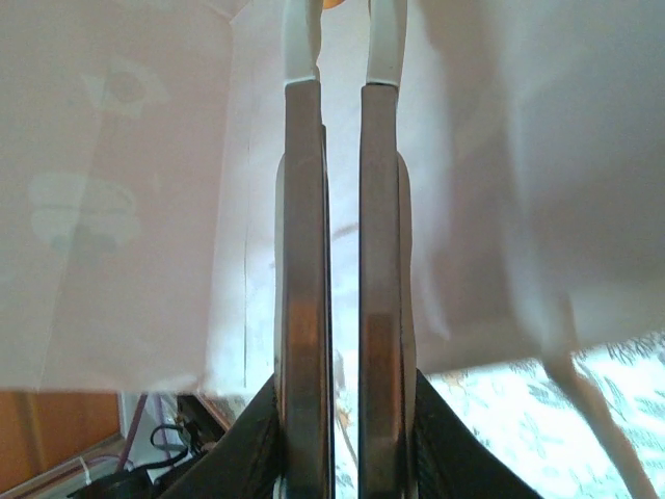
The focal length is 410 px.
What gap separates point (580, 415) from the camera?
168 millimetres

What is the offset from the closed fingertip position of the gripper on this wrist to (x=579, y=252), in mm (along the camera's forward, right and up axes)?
(61, 94, 33)

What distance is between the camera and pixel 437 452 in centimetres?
6.7

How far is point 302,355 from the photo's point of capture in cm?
8.2

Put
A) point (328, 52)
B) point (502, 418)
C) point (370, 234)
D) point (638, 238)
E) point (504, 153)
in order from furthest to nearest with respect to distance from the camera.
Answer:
point (328, 52), point (502, 418), point (504, 153), point (638, 238), point (370, 234)

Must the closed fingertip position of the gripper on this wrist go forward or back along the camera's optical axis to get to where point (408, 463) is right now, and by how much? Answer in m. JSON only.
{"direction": "back", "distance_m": 0.020}

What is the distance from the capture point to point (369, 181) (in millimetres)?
89

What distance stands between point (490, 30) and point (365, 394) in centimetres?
15.7

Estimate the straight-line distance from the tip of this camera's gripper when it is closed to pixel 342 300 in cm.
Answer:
14.5

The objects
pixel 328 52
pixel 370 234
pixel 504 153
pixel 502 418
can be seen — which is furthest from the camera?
pixel 328 52

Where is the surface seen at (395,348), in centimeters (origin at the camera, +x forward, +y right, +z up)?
(8.1, 1.2, -1.9)

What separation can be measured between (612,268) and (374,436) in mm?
125

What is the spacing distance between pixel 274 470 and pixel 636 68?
0.164 meters

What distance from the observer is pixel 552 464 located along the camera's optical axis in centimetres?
18.0

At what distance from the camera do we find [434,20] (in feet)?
0.588

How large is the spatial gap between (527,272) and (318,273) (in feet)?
0.400

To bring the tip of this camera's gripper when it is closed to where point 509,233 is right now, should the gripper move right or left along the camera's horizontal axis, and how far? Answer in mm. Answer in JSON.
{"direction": "right", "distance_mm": 74}

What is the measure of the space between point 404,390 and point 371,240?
31 mm

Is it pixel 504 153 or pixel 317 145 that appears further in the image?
pixel 504 153

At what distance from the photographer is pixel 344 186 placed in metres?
0.234

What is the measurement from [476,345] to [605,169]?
9.5 centimetres

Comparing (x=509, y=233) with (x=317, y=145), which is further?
(x=509, y=233)

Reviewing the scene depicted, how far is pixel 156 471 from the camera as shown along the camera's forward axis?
1.175ft

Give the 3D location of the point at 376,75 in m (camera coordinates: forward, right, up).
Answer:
(0.096, 0.010, 0.042)

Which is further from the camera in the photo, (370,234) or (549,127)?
(549,127)

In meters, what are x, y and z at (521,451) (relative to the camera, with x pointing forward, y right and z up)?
(0.190, 0.089, -0.094)

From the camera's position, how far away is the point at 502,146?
17.0cm
